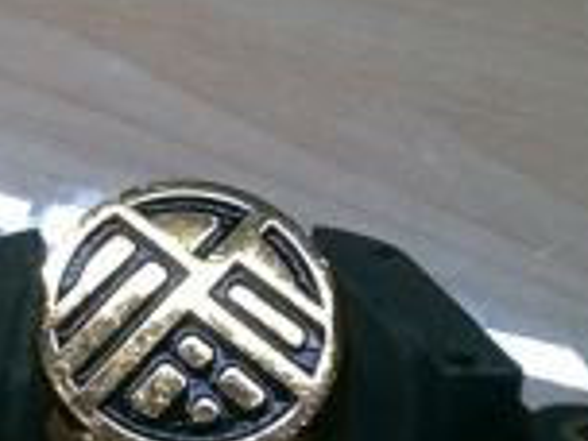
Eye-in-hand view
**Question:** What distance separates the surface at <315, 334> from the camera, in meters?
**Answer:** 0.087 meters or so.

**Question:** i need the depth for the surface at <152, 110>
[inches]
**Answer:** About 5.3 inches.

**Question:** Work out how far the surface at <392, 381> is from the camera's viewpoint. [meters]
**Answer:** Close to 0.078 meters.

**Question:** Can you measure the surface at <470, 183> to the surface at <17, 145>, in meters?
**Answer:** Straight line: 0.071 meters.

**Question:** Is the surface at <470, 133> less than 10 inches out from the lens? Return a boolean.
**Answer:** True

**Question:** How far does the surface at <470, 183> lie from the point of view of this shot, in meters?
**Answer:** It's about 0.139 meters away.

